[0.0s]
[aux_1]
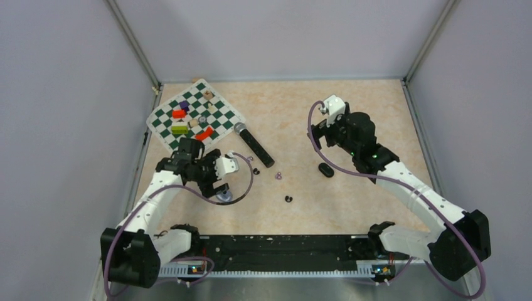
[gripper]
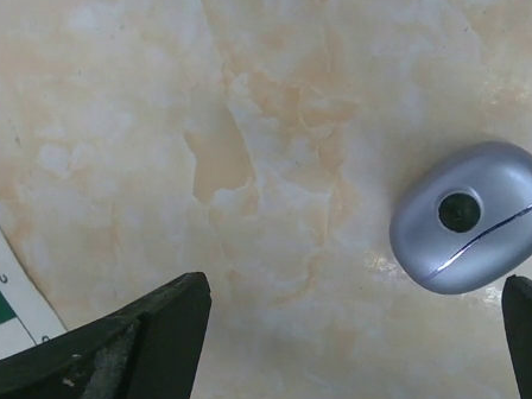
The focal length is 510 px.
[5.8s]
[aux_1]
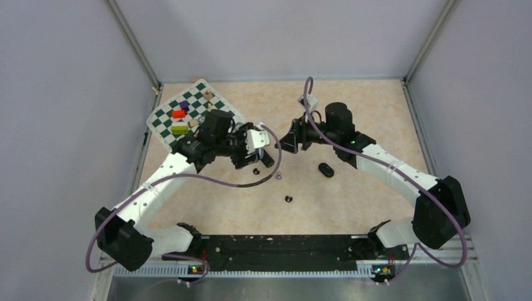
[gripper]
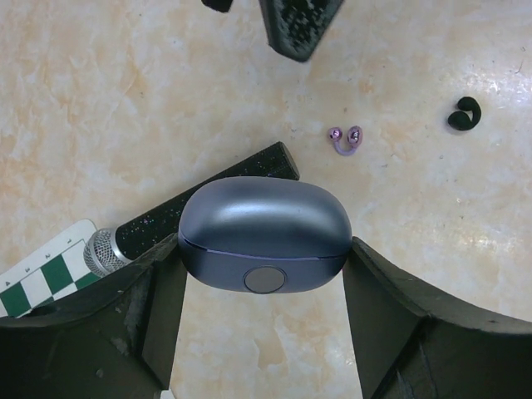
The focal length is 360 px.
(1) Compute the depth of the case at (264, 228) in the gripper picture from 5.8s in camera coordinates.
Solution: about 11.6 cm
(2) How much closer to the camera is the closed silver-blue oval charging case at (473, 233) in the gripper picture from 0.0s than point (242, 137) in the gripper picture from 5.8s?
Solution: 18.1 cm
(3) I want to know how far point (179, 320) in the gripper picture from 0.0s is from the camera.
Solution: about 13.0 cm
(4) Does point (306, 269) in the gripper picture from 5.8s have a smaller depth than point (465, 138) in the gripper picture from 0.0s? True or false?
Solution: true
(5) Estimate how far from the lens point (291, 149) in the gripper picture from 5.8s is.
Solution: about 33.9 cm
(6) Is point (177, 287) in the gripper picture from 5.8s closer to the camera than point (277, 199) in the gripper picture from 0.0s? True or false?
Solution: true
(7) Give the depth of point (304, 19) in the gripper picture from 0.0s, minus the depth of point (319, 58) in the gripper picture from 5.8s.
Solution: -13.0 cm
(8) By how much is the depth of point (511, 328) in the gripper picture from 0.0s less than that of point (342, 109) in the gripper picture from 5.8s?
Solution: 19.5 cm
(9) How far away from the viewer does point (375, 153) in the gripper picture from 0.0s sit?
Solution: about 20.4 cm
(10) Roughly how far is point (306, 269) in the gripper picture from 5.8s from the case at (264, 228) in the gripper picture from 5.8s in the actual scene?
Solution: about 2.3 cm
